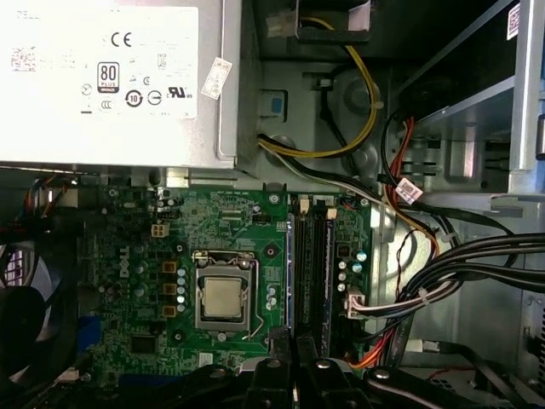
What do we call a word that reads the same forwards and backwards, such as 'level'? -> A word like that is called a palindrome.
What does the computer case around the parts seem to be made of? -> Metal
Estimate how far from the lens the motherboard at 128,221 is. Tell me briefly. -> 27.7 cm from the camera.
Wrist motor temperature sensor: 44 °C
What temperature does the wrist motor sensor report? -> 44 °C
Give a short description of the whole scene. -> The photo looks down into an open desktop computer. A green Dell circuit board sits below a silver power supply with a white label, and bundles of black, yellow and red cables run along the right side. Dark gripper parts reach in from the bottom edge.
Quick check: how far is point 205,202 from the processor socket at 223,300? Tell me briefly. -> It comes to 8.0 cm.
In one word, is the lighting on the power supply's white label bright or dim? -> Bright
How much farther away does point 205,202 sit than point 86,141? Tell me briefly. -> I'd say 14.2 cm.
